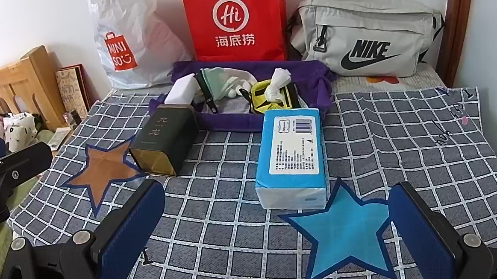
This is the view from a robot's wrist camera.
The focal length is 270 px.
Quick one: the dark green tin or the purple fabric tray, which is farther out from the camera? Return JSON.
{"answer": "purple fabric tray"}
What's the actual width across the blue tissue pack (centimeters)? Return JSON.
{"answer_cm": 8.9}
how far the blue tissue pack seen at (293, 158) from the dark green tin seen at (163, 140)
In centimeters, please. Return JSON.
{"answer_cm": 20.3}
